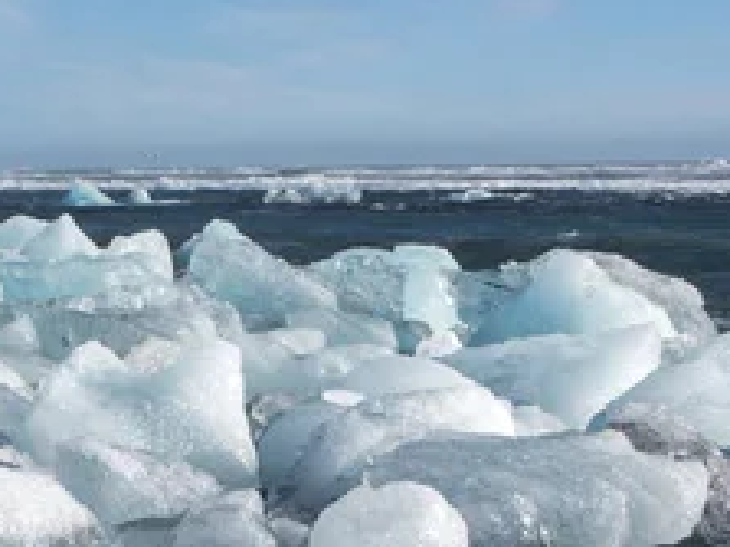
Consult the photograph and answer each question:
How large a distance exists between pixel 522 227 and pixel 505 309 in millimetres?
19704

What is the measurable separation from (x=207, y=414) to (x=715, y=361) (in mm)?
1699

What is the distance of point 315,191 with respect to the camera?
45163mm

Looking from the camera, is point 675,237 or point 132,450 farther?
point 675,237

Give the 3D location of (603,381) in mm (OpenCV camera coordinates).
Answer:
(763, 354, 5215)

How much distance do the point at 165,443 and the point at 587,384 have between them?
5.25 ft

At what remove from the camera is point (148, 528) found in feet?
11.3

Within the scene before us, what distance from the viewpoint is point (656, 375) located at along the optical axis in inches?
196

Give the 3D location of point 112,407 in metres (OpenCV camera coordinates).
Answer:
(-0.69, 0.37, 4.27)

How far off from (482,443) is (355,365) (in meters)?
1.74

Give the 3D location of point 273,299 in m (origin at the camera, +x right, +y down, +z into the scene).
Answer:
(-0.47, 0.13, 8.02)

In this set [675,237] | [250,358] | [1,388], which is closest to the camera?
[1,388]

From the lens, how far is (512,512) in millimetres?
3514

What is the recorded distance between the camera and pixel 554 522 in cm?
351

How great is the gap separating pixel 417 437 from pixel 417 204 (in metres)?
33.9

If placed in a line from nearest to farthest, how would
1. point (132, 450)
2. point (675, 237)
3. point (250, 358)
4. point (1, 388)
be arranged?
point (132, 450) → point (1, 388) → point (250, 358) → point (675, 237)

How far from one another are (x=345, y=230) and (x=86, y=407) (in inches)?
798

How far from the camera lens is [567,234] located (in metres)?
23.8

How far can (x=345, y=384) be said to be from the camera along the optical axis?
506 centimetres

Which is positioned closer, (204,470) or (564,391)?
(204,470)

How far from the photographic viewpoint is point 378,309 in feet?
26.4

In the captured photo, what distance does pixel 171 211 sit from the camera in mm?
34531
